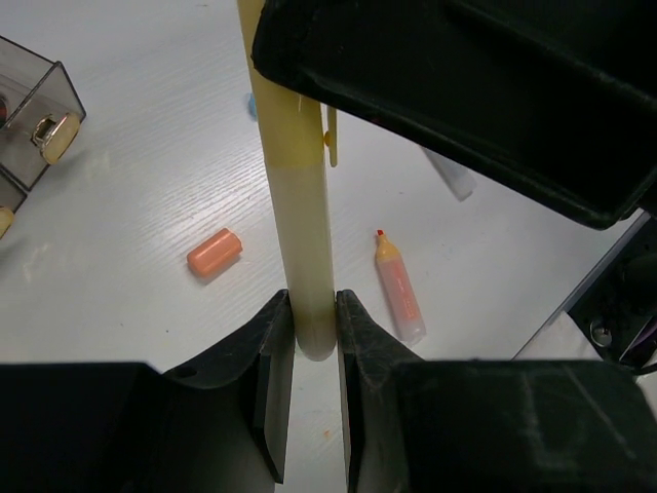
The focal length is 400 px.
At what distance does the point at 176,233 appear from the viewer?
1.066 ft

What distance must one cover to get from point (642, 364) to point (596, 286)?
10.0 cm

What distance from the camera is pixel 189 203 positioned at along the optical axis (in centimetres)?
33.3

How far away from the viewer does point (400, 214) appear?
39.1 centimetres

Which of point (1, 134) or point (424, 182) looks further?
point (424, 182)

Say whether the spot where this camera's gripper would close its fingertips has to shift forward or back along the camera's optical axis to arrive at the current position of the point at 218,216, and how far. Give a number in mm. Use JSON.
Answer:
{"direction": "forward", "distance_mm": 189}

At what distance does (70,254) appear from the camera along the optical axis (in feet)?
0.981

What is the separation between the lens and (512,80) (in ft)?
0.238

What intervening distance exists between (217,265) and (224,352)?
0.238 metres

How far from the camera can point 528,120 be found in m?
0.075

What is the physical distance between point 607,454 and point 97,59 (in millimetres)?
419

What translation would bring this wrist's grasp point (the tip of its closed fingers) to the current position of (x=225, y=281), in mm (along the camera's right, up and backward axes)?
(-81, -8, -178)

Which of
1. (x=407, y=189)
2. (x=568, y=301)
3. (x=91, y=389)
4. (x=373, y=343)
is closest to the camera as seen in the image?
(x=91, y=389)

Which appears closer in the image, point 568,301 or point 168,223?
point 168,223

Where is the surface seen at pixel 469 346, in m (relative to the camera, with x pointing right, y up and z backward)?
(0.131, -0.089, -0.380)

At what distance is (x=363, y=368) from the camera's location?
0.114ft

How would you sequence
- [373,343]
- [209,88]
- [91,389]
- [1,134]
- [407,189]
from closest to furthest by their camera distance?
[91,389], [373,343], [1,134], [209,88], [407,189]

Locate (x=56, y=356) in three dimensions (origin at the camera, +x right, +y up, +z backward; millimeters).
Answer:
(-195, -74, -282)

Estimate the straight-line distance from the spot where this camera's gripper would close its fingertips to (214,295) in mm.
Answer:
196

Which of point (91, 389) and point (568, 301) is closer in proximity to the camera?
point (91, 389)

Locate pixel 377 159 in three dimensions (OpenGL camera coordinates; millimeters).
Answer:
(45, 91, -397)

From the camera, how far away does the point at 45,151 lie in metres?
0.272

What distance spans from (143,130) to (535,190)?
33.7 centimetres

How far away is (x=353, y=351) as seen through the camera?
8.6 cm

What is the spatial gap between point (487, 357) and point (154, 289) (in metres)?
0.304

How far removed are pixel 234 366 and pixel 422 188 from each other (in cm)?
35.6

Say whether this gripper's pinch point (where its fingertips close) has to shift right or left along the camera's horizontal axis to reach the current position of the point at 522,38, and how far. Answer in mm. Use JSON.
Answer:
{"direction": "right", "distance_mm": 39}
